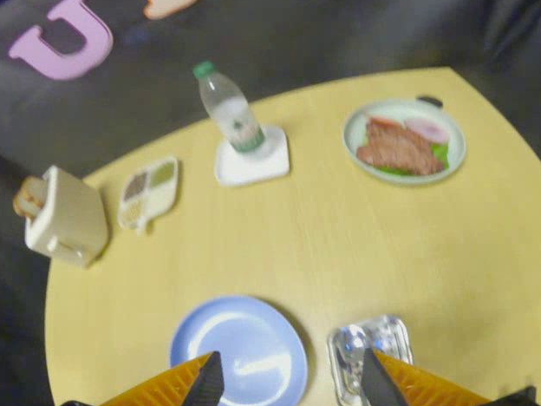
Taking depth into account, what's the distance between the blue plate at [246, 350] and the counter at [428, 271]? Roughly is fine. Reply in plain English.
The distance is about 0.27 m.
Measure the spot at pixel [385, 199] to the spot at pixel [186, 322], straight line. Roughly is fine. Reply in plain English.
roughly 0.35 m
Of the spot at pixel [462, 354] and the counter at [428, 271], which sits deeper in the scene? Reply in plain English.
It's the counter at [428, 271].
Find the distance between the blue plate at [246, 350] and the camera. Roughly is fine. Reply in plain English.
The blue plate at [246, 350] sits about 0.32 m away.
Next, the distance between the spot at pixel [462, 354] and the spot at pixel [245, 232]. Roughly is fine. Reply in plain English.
Somewhere around 0.37 m.
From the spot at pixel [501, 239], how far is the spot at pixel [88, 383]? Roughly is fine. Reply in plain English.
Roughly 0.78 m.
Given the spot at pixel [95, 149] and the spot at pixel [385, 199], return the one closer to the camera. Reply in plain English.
The spot at pixel [385, 199] is nearer.
